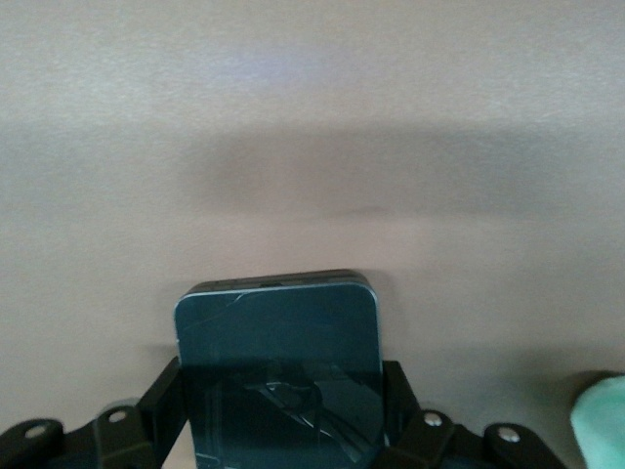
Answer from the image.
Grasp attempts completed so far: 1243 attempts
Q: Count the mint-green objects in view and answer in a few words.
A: Just one
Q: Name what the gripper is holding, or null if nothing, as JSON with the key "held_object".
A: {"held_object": "phone"}
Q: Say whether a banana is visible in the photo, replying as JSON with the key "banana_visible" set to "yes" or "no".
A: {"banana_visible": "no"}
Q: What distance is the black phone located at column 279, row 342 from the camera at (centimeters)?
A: 13.3
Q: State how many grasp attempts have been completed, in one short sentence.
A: 1243 grasp attempts have been completed so far.
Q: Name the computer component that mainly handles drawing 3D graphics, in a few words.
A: The graphics card (GPU)
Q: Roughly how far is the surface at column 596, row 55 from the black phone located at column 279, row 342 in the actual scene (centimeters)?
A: 14.5
